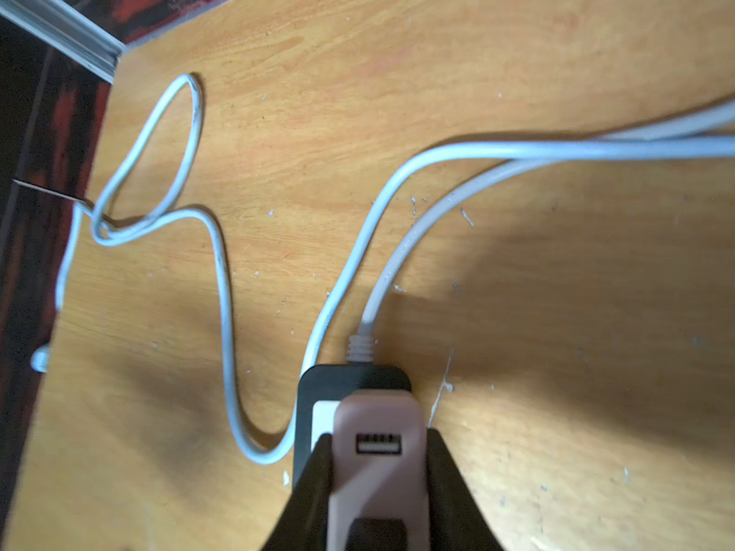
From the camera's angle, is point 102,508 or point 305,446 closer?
point 305,446

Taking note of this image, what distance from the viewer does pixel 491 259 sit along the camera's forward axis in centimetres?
15.0

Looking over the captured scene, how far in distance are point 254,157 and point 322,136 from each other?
6.5 centimetres

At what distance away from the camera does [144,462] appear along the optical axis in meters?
0.248

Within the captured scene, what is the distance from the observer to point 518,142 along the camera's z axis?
0.148m

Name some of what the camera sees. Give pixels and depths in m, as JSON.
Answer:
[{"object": "blocky pink plastic charger", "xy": [381, 469], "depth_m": 0.082}]

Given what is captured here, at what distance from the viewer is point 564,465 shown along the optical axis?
0.126m

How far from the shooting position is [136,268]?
0.297 meters

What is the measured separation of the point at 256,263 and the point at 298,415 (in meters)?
0.119

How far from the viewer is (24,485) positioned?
0.333 metres

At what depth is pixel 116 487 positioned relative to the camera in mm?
260

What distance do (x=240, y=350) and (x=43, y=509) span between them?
0.299 meters

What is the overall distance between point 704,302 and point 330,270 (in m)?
0.168

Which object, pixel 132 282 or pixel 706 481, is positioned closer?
pixel 706 481

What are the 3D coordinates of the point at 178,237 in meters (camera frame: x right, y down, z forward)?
(-0.166, -0.031, 0.272)

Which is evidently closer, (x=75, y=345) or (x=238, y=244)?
(x=238, y=244)

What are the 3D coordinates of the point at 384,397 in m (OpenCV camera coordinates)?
(0.005, 0.032, 0.088)

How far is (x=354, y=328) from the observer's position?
0.178m
